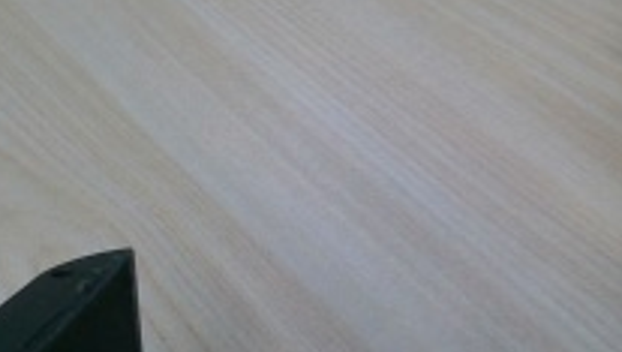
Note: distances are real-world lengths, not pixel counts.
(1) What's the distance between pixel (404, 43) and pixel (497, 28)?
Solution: approx 2.5 centimetres
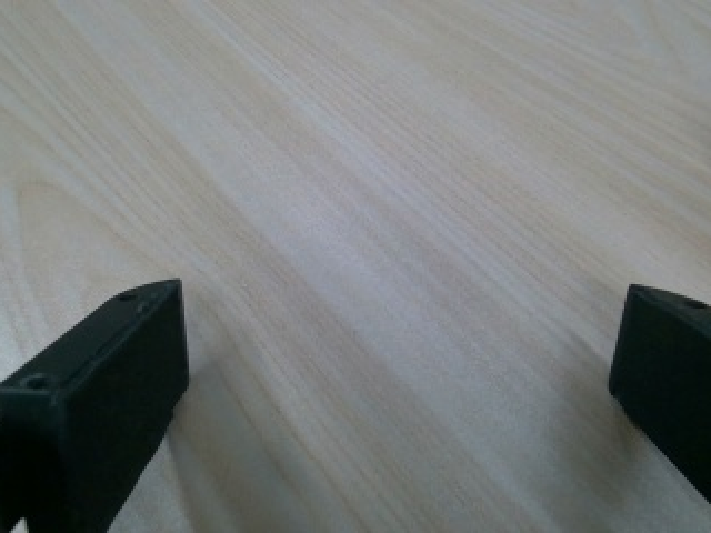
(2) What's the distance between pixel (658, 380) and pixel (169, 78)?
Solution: approx 14.1 centimetres
